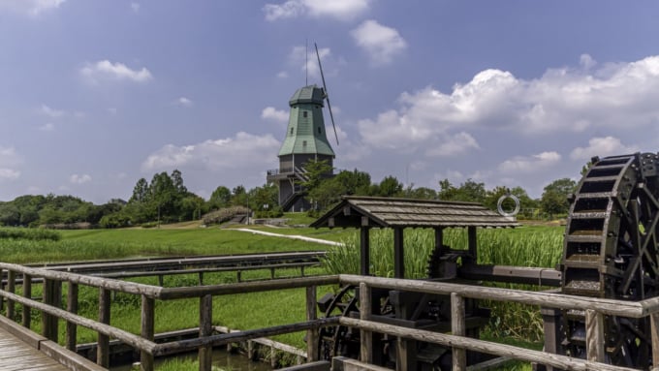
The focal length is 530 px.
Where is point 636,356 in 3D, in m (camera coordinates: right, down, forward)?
(4.00, 2.23, 6.88)

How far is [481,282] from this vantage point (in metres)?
9.48

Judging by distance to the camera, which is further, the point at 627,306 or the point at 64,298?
the point at 64,298

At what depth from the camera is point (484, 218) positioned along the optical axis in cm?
884

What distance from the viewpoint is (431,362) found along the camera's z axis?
7.04 metres

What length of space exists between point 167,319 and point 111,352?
178 cm

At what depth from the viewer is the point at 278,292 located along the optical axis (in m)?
15.4

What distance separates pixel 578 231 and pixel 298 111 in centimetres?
6605

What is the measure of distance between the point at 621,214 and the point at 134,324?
964 centimetres

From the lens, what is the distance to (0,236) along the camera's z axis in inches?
1235

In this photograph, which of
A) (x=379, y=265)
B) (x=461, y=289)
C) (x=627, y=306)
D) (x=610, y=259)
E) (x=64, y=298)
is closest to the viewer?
(x=627, y=306)

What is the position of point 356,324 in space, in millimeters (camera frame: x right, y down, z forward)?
(306, 1593, 6074)

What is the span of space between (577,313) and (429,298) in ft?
6.28

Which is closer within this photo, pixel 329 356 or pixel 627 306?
pixel 627 306

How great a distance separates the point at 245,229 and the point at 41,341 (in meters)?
41.7

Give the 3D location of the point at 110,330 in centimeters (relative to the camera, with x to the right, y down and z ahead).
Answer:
(-227, 151, 550)

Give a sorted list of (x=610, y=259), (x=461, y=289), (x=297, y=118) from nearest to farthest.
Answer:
(x=461, y=289), (x=610, y=259), (x=297, y=118)

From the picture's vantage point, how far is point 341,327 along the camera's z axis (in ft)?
25.8

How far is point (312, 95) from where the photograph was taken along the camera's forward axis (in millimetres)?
71688

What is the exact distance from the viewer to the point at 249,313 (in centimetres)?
1247

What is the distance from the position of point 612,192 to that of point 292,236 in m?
32.3

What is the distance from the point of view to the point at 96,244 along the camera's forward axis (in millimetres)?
28781
